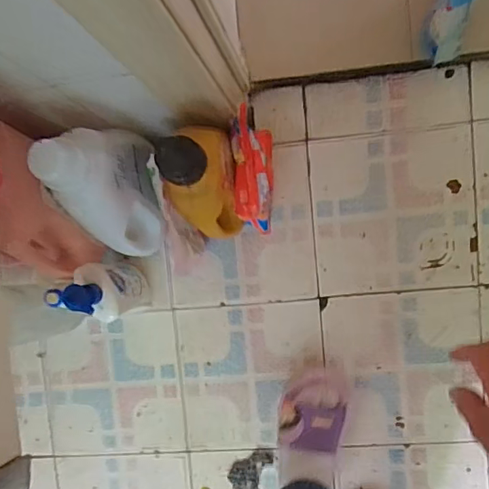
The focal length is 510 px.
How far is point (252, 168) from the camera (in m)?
0.730
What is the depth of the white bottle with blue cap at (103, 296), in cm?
75.5
